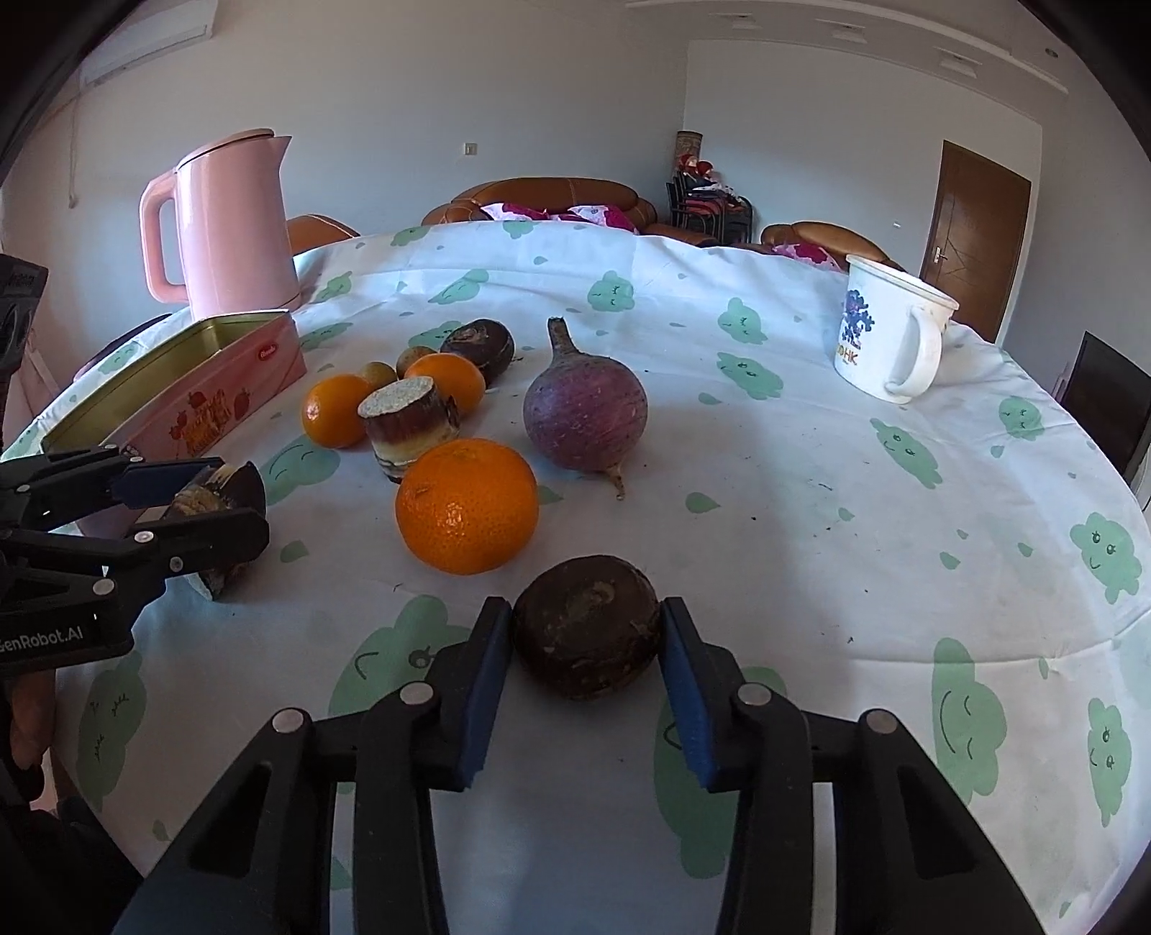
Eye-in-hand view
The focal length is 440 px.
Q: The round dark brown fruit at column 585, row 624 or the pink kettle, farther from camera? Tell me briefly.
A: the pink kettle
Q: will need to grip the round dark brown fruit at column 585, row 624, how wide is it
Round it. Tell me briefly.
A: Looks like 4 cm.
